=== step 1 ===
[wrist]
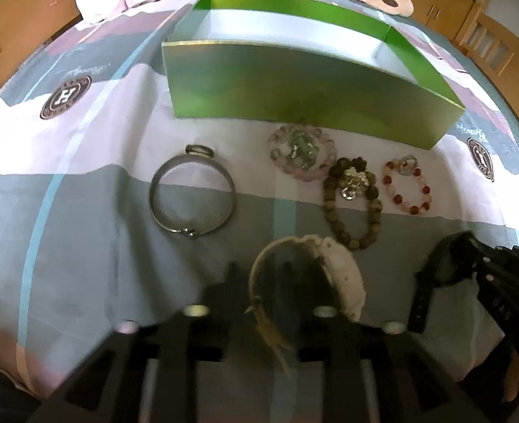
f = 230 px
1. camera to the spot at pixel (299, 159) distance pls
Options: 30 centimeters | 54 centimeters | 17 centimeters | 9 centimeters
17 centimeters
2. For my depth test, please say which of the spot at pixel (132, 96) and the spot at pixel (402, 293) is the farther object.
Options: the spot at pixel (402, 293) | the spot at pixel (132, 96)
the spot at pixel (132, 96)
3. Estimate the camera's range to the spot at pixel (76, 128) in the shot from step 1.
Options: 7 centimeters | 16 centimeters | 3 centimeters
16 centimeters
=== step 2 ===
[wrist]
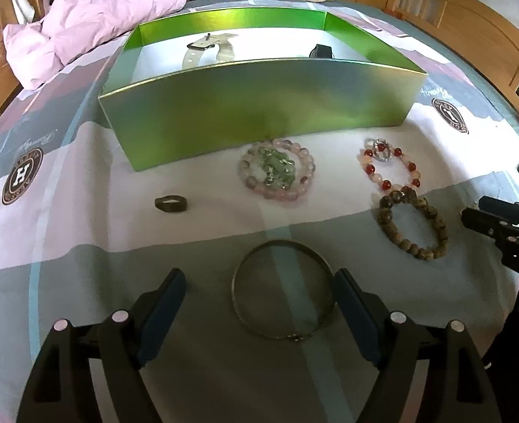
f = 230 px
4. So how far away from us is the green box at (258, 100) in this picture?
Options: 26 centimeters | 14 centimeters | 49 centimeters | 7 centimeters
14 centimeters
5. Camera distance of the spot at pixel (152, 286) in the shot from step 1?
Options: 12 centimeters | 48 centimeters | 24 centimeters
12 centimeters
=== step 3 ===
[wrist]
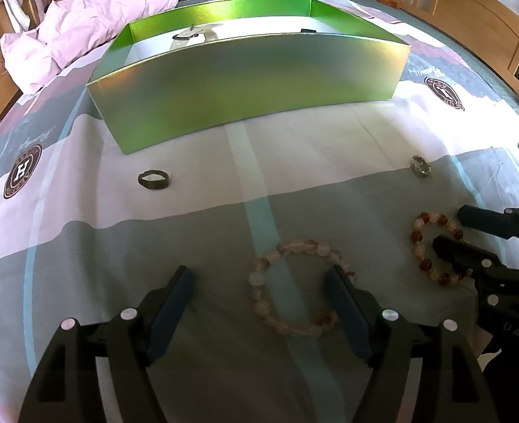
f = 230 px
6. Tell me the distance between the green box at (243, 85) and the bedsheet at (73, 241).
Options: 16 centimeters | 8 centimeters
16 centimeters
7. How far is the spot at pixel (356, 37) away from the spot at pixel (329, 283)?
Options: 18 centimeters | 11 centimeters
18 centimeters
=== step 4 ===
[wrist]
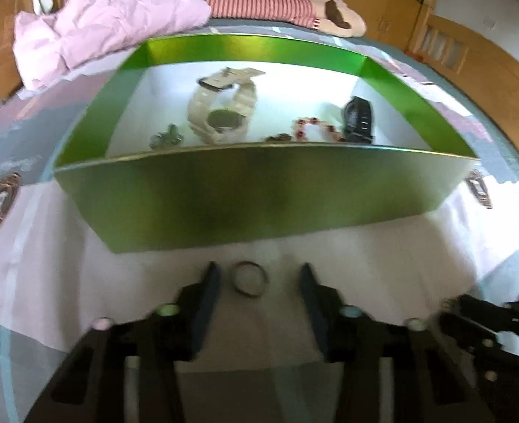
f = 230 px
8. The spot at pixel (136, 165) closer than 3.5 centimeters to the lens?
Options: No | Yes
No
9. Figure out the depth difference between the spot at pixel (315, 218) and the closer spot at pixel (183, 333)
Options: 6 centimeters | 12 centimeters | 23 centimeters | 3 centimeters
6 centimeters
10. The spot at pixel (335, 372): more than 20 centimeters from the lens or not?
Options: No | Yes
No
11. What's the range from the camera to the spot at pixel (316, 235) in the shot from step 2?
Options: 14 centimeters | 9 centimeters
14 centimeters
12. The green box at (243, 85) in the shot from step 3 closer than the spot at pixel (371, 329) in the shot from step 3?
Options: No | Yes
No
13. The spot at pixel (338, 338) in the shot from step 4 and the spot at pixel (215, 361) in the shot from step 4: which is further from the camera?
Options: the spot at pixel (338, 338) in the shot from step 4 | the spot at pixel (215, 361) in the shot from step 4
the spot at pixel (215, 361) in the shot from step 4
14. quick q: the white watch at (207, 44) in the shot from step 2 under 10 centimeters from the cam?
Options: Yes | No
No
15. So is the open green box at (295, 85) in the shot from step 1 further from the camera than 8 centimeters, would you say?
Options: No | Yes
Yes
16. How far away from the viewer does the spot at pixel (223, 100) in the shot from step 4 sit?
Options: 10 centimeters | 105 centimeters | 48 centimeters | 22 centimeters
22 centimeters
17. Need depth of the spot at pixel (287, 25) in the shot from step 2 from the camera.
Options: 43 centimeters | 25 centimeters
25 centimeters
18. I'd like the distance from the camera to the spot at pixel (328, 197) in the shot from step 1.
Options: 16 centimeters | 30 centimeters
16 centimeters
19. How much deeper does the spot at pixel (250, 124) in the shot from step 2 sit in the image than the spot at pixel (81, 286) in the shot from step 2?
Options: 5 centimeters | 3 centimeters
5 centimeters
